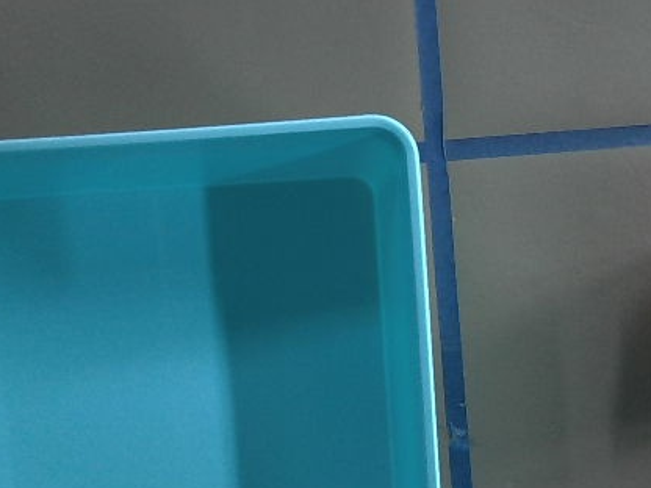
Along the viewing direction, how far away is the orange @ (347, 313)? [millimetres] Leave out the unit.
no orange visible

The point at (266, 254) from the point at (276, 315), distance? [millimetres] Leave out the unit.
29

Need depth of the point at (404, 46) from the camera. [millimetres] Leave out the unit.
344

